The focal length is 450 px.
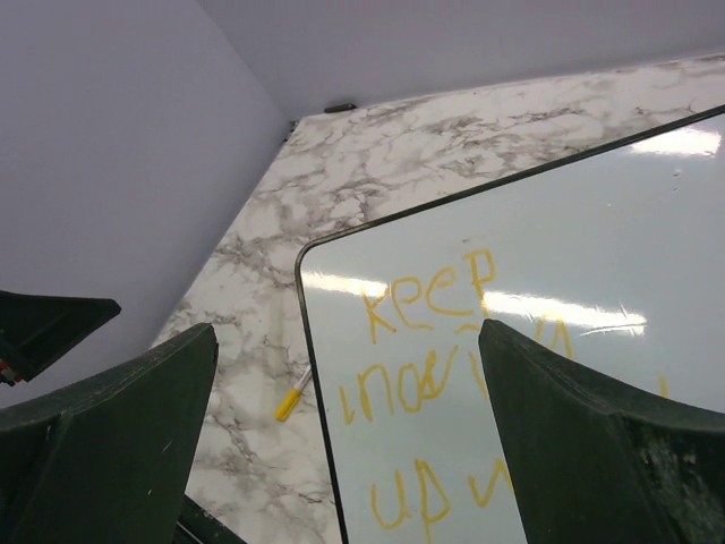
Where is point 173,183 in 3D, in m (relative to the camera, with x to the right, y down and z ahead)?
(-0.352, -0.168, 0.814)

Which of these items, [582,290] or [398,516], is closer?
[582,290]

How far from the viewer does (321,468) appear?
0.474 meters

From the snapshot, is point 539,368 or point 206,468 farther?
point 206,468

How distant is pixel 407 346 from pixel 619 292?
158mm

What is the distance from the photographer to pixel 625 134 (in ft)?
1.724

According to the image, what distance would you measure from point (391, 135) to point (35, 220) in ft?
1.864

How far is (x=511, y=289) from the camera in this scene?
0.333 metres

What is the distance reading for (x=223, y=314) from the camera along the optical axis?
2.319ft

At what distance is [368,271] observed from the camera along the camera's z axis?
378 mm

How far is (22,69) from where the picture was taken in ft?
2.041

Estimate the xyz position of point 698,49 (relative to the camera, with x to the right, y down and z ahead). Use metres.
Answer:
(0.411, -0.278, 0.543)

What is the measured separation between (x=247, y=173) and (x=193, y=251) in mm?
203

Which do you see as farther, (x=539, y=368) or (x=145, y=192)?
(x=145, y=192)

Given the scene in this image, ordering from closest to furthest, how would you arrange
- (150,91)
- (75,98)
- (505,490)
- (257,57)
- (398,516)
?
(505,490) < (398,516) < (75,98) < (150,91) < (257,57)

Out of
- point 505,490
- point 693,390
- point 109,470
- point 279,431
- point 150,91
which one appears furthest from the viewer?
point 150,91

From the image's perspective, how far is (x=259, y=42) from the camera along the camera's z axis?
84.7cm

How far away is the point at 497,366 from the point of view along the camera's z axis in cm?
13.2

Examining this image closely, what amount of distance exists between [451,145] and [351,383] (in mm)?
436

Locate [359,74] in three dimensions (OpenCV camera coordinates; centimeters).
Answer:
(-1.1, -36.8, 81.5)

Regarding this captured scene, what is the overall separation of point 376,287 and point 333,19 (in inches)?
22.44

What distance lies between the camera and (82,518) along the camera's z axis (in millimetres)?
81

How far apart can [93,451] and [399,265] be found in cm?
29.8
